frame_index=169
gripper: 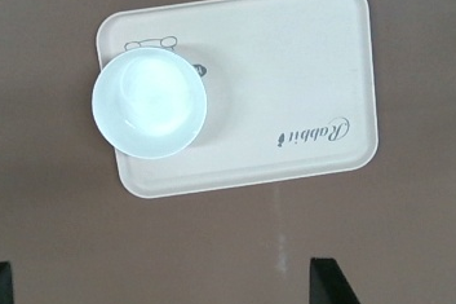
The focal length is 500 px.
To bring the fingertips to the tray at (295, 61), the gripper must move 12 cm right, 5 cm up and 42 cm forward.
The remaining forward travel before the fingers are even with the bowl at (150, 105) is 40 cm.
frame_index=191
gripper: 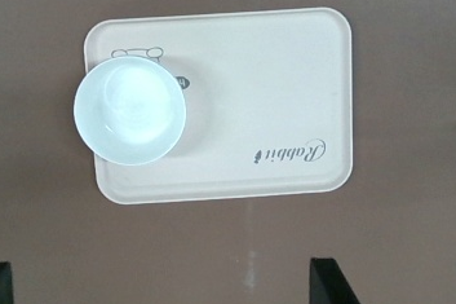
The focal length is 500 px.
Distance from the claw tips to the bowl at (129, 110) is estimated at 42 cm.
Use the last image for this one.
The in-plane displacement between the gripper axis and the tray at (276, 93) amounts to 10 cm right and 1 cm up.
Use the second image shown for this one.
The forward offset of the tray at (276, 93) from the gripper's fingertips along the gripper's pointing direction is 43 cm.
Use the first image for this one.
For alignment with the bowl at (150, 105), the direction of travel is left.
